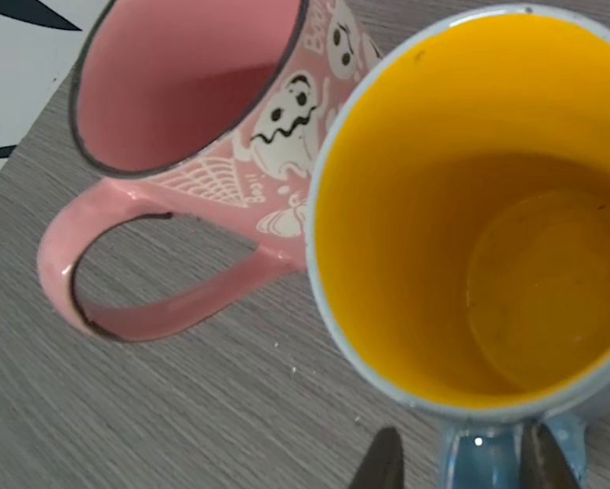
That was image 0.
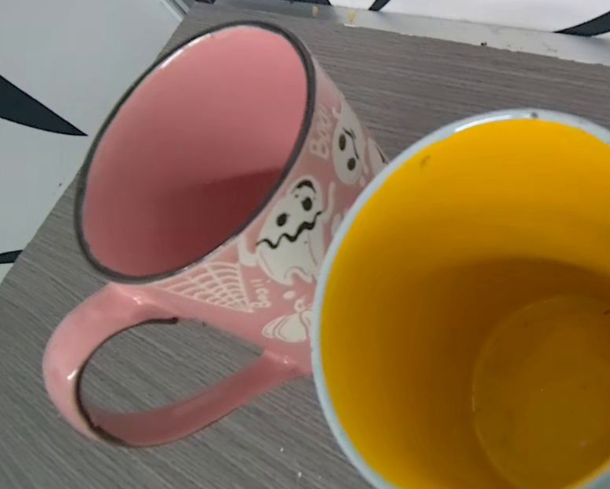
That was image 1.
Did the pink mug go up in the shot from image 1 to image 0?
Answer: Yes
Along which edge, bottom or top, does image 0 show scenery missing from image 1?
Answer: Bottom
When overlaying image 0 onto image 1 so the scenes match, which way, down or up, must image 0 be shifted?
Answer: Down
